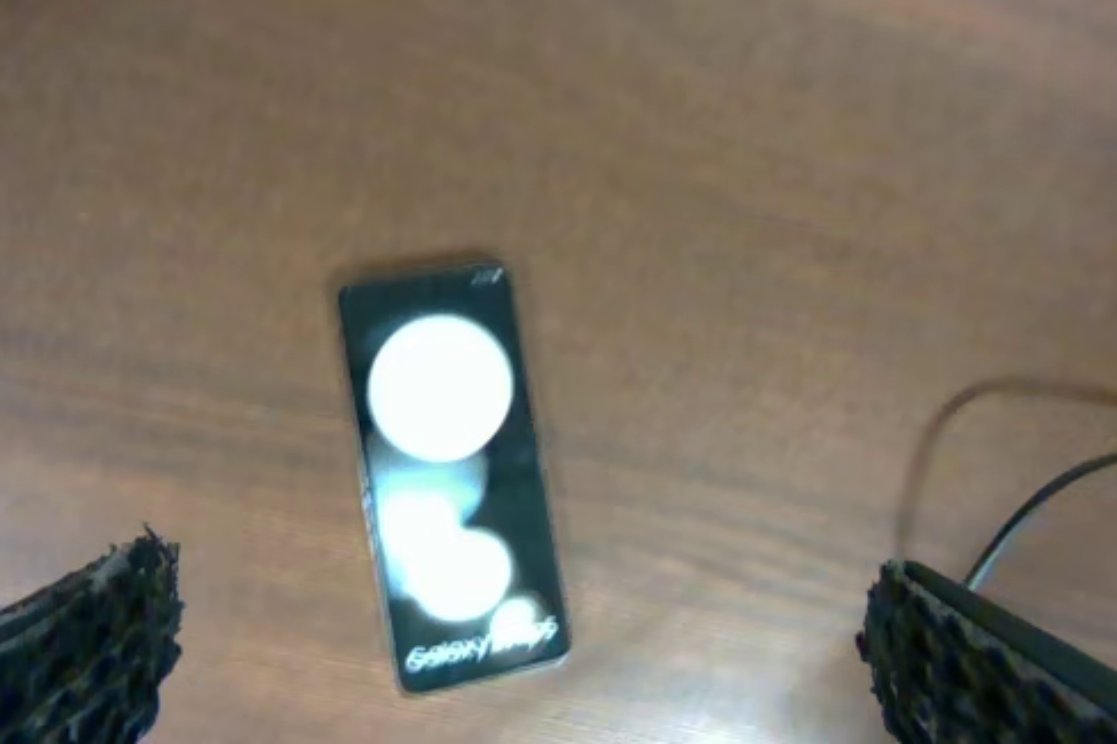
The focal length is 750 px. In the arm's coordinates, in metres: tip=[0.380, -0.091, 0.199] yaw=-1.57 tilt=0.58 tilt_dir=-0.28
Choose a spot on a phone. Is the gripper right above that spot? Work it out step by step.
Phone: pixel (456, 507)
Spot straight below the gripper: (441, 464)
Offset right in the picture ~ 0.007 m
Offset up in the picture ~ -0.017 m
Picture right, in the arm's axes = (cos(yaw), sin(yaw)) = (cos(-1.57), sin(-1.57)) = (0.001, -1.000)
Picture up, in the arm's axes = (-sin(yaw), cos(yaw)) = (1.000, 0.001)
Move = offset right * picture right + offset up * picture up = 0.007 * (0.001, -1.000) + (-0.017) * (1.000, 0.001) = (-0.017, -0.007) m
Target = tip + move = (0.380, -0.091) + (-0.017, -0.007) = (0.363, -0.098) m
Length of the move = sqrt((-0.017)**2 + (-0.007)**2) = 0.018 m
Lined up (within 0.02 m)? 0.018 < 0.02, so yes
